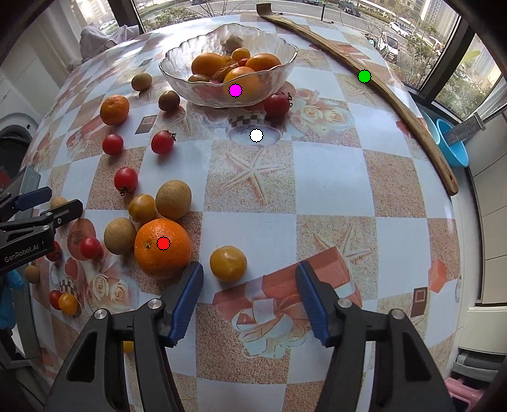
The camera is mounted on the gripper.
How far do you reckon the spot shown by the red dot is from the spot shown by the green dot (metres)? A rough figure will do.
Measured in 3D, the distance from the spot shown by the red dot to the spot shown by the green dot is 0.28 meters.
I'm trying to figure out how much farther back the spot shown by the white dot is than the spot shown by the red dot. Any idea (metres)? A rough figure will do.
The depth of the spot shown by the white dot exceeds that of the spot shown by the red dot by 0.05 meters.
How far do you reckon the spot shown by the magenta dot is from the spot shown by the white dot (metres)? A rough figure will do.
The 3D distance between the spot shown by the magenta dot and the spot shown by the white dot comes to 0.04 meters.
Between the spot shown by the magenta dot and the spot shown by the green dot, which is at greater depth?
As for the spot shown by the magenta dot and the spot shown by the green dot, the farther away is the spot shown by the green dot.
